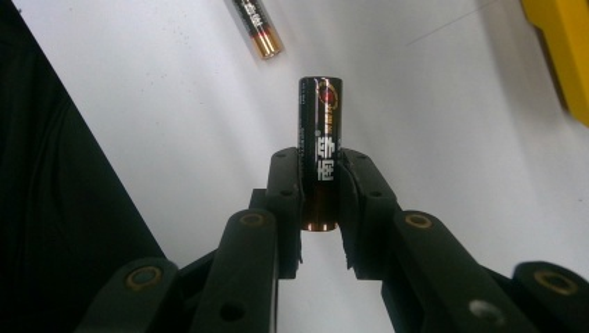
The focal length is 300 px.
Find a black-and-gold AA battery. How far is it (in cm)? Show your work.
Position in the image: (320, 89)
Endpoints: (320, 77), (320, 231)
Size in the image = 231 - 77 = 154 px
True size ≈ 5.2 cm
Depth = focal length * true size / size in the image = 300 * 5.2 / 154 = 10.1 cm
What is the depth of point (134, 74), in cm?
19.2
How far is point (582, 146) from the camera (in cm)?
20.5
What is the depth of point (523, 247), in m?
0.218
